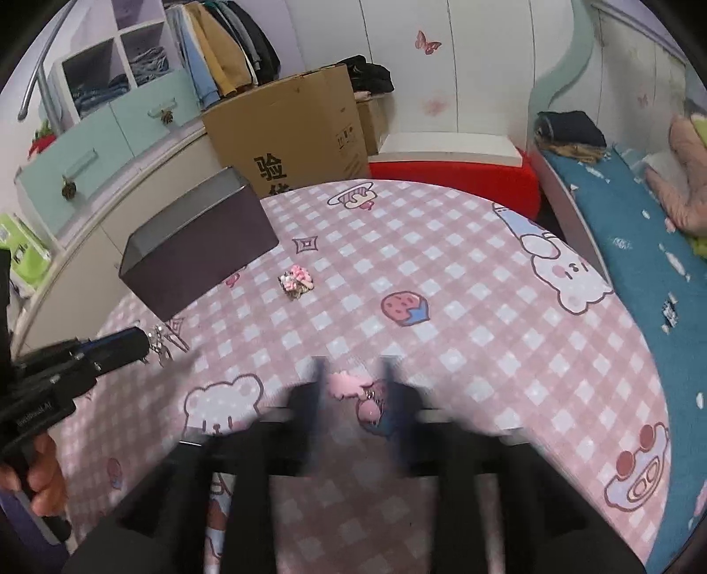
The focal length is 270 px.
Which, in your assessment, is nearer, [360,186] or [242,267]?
[242,267]

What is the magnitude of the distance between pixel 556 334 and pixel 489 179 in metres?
1.079

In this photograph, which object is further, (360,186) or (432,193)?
(360,186)

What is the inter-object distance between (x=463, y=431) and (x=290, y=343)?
13.1 centimetres

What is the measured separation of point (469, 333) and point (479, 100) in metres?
1.391

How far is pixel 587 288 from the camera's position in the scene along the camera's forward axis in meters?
0.148

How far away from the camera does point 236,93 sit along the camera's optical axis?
800 mm

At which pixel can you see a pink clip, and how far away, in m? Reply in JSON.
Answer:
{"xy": [351, 384], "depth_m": 0.150}

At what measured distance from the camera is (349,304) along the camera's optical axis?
0.611ft

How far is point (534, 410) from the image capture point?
11.4 cm

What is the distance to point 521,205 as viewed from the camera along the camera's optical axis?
39.85 inches

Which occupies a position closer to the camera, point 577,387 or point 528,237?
point 577,387

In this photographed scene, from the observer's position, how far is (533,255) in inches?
7.03

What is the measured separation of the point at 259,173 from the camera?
0.837 meters

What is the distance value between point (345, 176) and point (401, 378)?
0.825 m

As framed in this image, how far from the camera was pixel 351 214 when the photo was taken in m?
0.254

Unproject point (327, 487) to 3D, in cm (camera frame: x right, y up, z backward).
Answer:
(-1.4, -9.8, -11.4)

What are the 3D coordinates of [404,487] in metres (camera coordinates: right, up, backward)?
(0.024, -0.093, -0.108)
